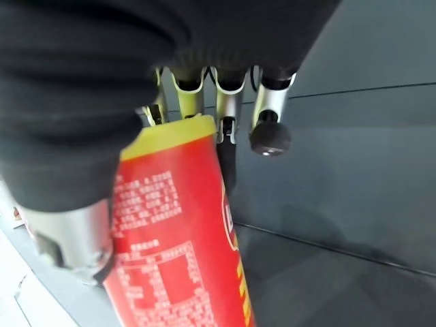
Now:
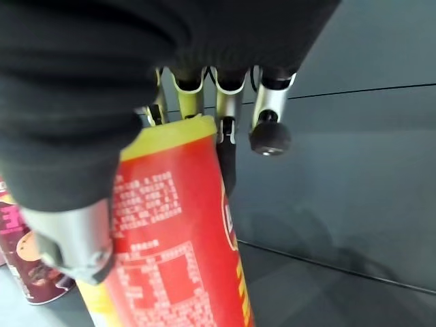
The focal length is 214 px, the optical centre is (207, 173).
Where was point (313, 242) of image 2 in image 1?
[345, 234]
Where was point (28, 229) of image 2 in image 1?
hidden
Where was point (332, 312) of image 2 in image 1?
[365, 300]
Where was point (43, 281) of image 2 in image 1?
hidden
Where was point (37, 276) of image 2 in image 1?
hidden
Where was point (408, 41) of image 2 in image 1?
out of view
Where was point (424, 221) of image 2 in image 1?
out of view
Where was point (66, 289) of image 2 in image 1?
hidden
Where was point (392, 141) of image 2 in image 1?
[434, 135]
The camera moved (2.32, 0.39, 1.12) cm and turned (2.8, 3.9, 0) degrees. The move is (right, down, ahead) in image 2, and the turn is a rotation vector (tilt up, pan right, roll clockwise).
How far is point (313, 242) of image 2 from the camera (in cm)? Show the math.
Same point in image 1: (345, 234)
Lens distortion: small
Without the rotation = (345, 234) rotated by (-2.8, -3.9, 0) degrees = (327, 243)
Shift in x = 327 - 313 = 14 px
Pixels from centre = 327 - 207 = 120 px
Depth = (focal length * move right - pixels from centre * move ahead) / shift = (214 * 2.32 - 120 * 1.12) / 14 = (496.48 - 134.4) / 14 = 362.08 / 14 = 25.9 cm
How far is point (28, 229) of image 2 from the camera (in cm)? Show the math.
Same point in image 1: hidden, so can't triangulate
Estimated depth: about 23.3 cm
